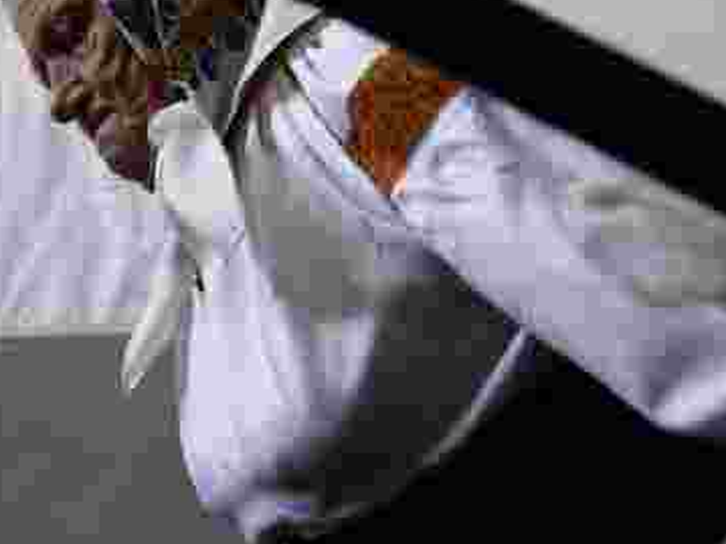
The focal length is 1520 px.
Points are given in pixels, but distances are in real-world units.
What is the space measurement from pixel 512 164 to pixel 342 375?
0.54 ft

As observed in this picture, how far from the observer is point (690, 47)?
198 centimetres

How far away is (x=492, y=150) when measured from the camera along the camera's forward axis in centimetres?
82

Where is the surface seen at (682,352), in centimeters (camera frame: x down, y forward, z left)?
(4, 72, -15)

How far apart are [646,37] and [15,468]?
95 cm

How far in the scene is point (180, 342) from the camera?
1.21m

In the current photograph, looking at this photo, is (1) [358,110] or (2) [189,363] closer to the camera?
(1) [358,110]

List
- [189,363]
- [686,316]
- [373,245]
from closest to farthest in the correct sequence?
[686,316] < [373,245] < [189,363]

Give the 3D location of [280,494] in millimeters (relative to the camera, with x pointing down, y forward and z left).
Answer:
(137, 931, 51)

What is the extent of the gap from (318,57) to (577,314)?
0.30m

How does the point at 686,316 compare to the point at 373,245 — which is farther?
the point at 373,245

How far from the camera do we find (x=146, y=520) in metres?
1.71

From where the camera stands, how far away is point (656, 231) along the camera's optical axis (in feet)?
2.25

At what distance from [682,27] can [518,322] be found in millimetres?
1235

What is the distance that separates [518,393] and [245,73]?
11.8 inches

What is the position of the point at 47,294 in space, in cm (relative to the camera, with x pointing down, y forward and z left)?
(3, 179, 38)

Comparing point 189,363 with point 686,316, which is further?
point 189,363

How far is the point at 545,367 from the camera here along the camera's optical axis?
90 centimetres

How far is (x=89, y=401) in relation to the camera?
1.75 m

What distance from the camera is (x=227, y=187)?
1.00 m

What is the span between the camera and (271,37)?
101cm

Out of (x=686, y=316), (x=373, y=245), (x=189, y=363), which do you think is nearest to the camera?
(x=686, y=316)

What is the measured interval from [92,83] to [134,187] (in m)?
0.63
